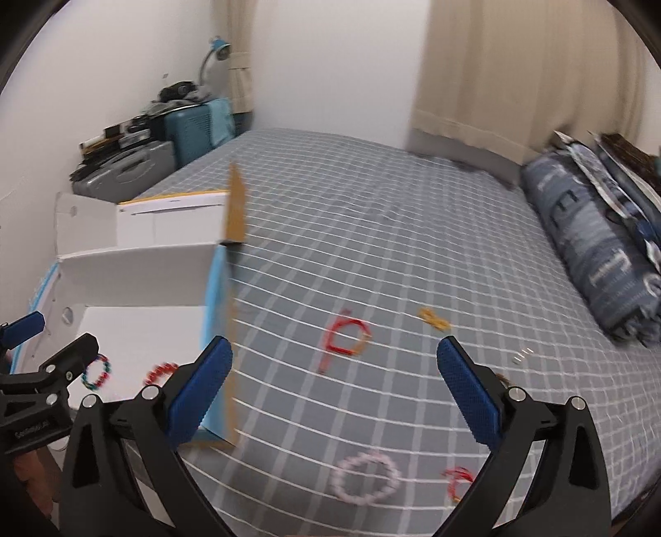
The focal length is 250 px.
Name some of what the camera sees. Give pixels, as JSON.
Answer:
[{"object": "pale pink bead bracelet", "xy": [365, 476]}, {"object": "curtain", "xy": [516, 62]}, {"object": "red string bracelet", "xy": [347, 334]}]

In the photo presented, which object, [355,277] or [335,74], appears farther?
[335,74]

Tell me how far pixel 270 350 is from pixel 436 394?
0.772 ft

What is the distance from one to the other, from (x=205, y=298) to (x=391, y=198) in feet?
2.051

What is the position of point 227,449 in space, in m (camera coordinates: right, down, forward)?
(-0.126, 0.207, 0.217)

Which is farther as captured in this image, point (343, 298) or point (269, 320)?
point (343, 298)

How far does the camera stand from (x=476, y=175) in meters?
0.954

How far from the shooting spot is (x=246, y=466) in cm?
20.4

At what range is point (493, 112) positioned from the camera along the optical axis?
0.736m

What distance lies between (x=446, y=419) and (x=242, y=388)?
0.267 metres

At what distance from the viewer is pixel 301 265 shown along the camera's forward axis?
48.0cm

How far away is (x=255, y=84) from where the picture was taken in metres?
1.036

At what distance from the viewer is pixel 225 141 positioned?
1.082 metres

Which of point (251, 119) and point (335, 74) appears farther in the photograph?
point (251, 119)

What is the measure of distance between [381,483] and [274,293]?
324 mm

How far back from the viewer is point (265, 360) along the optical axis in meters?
0.317

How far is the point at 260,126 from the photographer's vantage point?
3.938ft

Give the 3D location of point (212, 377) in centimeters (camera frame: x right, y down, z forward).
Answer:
(-5.1, 4.4, 8.7)
